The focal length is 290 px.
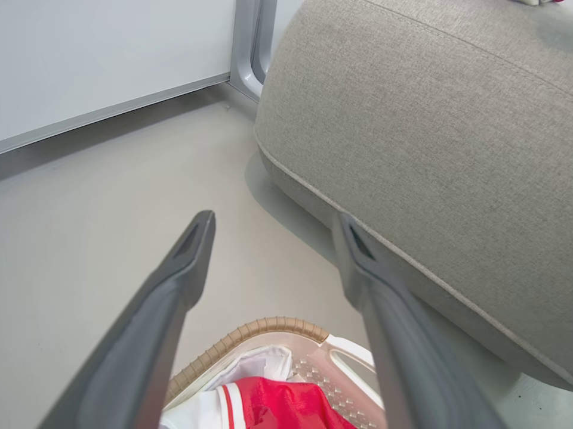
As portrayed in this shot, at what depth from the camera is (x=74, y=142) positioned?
47.2 centimetres

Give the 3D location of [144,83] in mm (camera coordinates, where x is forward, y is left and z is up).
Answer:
(470, 243, 227)

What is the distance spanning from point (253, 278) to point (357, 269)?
34.3 centimetres

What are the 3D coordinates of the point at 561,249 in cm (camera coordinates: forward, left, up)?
(25.4, -23.5, -3.0)

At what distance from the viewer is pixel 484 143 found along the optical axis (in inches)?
9.90

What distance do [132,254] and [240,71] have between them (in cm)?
43.3

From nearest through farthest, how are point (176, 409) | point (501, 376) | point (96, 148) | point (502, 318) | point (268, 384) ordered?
point (176, 409) → point (268, 384) → point (502, 318) → point (501, 376) → point (96, 148)

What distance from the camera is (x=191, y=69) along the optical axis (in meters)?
0.527

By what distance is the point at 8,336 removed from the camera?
286mm

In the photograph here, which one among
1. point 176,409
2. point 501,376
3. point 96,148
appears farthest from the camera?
point 96,148

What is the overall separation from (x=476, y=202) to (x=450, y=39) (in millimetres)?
146

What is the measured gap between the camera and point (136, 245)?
391 mm

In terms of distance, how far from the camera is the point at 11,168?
1.334 ft

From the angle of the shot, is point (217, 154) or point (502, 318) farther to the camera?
point (217, 154)

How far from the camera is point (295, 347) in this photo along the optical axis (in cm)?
24.3

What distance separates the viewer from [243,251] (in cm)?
43.3

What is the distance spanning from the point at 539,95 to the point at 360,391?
274 mm

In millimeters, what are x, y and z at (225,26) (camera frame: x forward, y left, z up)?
(524, 115, 358)

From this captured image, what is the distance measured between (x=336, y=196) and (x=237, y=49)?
1.335 ft

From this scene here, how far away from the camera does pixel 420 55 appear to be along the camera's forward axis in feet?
0.840

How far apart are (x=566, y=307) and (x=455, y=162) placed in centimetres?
17.0

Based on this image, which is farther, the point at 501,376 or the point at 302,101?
the point at 501,376
